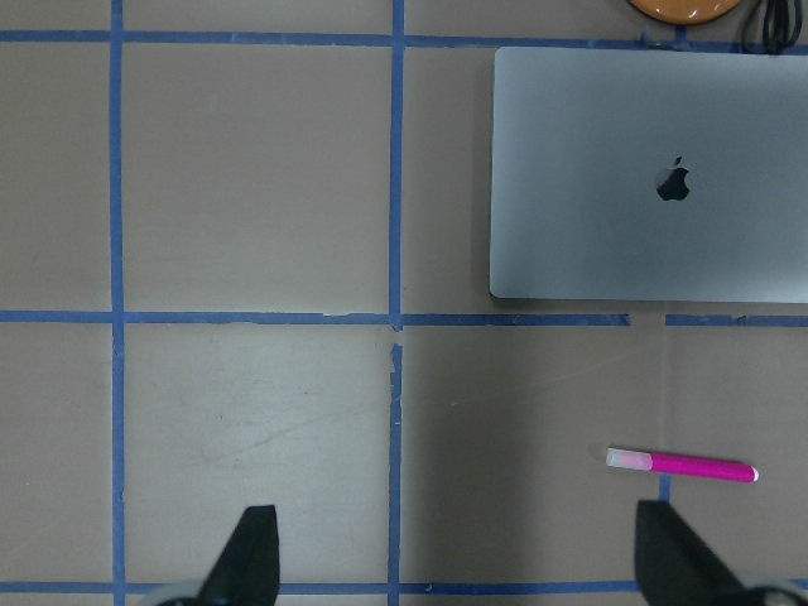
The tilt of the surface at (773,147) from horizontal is 1°.
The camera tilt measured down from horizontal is 88°.
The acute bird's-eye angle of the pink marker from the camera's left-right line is 7°.
